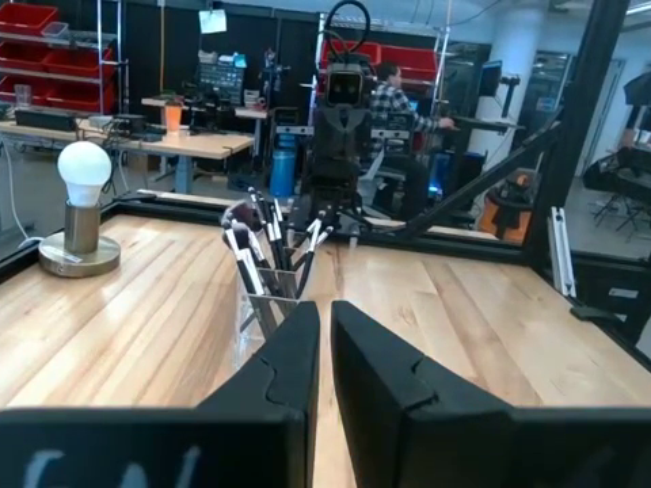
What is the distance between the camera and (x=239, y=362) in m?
0.402

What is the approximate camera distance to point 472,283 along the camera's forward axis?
0.671 meters

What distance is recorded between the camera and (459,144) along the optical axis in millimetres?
3757

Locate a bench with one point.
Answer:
[194, 140]

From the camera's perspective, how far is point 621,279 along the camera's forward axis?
773mm

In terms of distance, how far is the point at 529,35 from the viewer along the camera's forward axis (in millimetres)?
4226

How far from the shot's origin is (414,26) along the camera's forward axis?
13.655ft

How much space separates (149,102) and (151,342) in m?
4.329

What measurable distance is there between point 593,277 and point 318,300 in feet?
1.671

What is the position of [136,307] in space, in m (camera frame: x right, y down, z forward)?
(-0.208, 0.069, 0.465)

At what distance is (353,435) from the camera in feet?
0.280

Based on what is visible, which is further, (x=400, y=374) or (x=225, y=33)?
(x=225, y=33)

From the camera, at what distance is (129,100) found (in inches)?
174.87

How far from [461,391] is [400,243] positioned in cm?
71.1

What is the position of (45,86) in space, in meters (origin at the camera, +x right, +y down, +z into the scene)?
(-2.814, -1.588, 4.162)

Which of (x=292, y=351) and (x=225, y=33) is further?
(x=225, y=33)

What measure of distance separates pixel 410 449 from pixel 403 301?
0.529 meters

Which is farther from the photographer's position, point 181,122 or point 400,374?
point 181,122
